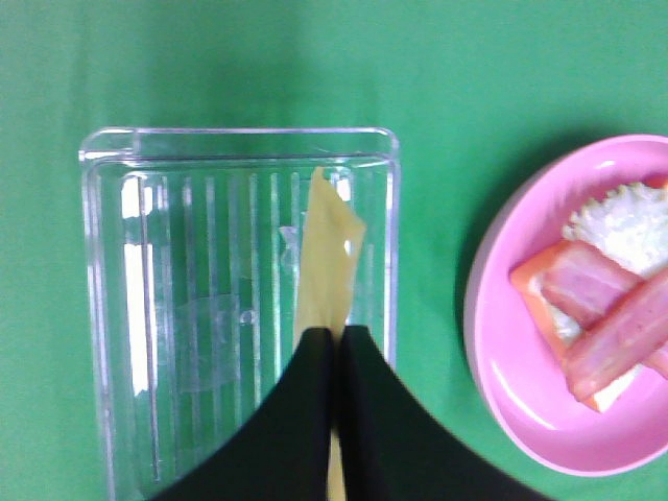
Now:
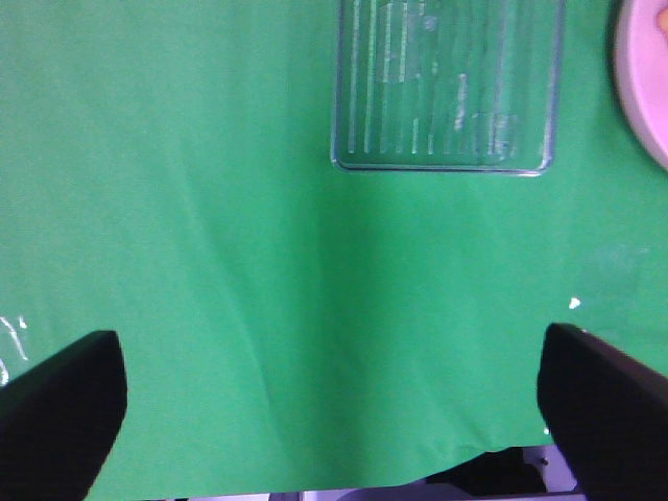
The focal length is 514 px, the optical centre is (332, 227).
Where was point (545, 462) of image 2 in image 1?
out of view
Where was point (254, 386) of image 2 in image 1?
out of view
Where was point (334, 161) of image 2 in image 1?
[131, 496]
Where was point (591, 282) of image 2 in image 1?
out of view
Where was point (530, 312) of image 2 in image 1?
out of view
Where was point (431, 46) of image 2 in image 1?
[251, 342]
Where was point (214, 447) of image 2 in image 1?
out of view
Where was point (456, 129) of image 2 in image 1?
hidden
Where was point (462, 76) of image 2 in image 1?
hidden
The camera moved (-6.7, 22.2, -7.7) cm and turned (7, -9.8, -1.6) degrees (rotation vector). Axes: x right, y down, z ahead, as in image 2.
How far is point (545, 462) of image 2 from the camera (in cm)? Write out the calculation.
Match in image 1: out of view, so can't triangulate
Estimated depth ≈ 37.9 cm
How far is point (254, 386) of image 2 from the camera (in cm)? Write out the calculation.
Match in image 1: out of view, so can't triangulate
Estimated depth ≈ 35.0 cm
